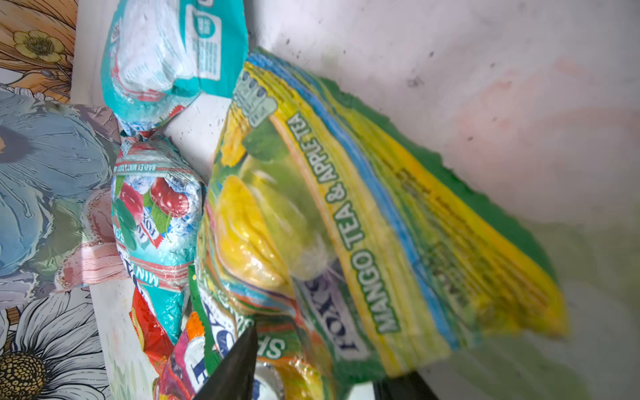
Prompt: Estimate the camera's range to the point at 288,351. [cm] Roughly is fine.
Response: That's 10 cm.

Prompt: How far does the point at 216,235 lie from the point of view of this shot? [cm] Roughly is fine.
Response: Roughly 9 cm.

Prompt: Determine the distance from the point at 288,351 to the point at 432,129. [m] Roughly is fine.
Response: 0.10 m

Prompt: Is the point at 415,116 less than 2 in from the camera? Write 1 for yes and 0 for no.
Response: 0

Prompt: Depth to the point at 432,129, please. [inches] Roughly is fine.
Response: About 3 in.

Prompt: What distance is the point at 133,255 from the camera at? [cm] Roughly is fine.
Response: It's about 18 cm away.

